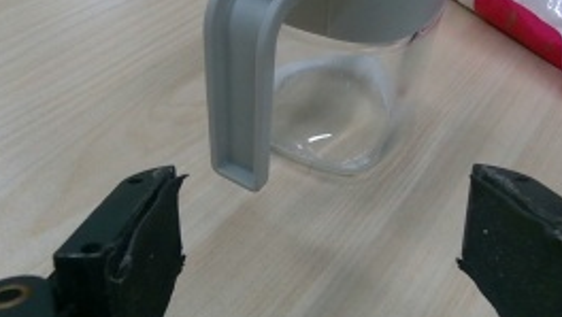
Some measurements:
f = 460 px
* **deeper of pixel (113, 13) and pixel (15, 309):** Pixel (113, 13)
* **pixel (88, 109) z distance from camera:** 23.0 cm
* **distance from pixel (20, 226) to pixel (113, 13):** 16.3 cm
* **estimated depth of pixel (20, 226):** 18.2 cm
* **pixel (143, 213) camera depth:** 8.0 cm
